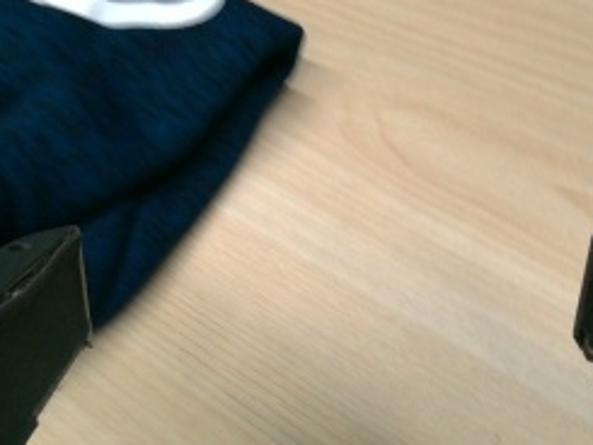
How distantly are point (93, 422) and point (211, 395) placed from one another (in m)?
0.033

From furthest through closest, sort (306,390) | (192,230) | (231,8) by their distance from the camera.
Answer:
1. (231,8)
2. (192,230)
3. (306,390)

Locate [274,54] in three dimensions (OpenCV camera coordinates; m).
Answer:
(-0.009, -0.066, 0.206)

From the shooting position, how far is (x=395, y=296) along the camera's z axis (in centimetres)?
16.3

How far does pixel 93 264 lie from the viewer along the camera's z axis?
161 millimetres

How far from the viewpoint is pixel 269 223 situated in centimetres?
17.8

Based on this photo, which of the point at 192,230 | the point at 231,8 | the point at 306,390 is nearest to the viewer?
the point at 306,390

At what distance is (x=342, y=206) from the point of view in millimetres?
181

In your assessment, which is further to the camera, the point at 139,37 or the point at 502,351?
the point at 139,37

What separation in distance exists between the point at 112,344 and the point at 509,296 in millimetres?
121

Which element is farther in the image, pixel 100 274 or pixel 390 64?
pixel 390 64

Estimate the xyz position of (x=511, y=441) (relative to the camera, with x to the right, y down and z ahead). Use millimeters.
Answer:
(57, 58, 141)

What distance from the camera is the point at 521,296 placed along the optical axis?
16.2 centimetres

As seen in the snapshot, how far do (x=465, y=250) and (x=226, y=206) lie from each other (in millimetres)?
81

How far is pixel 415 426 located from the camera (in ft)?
0.469

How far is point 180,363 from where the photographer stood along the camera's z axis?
0.153 meters

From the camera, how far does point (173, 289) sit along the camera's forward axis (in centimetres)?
16.6

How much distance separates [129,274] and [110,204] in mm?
25

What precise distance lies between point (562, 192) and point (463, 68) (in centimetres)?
6.6

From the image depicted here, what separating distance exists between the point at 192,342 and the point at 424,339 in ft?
0.225

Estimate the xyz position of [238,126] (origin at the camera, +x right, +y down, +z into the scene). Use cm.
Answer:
(-2.2, -3.6, 19.6)

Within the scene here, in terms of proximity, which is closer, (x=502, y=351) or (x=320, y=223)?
(x=502, y=351)

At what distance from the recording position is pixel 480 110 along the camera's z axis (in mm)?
203
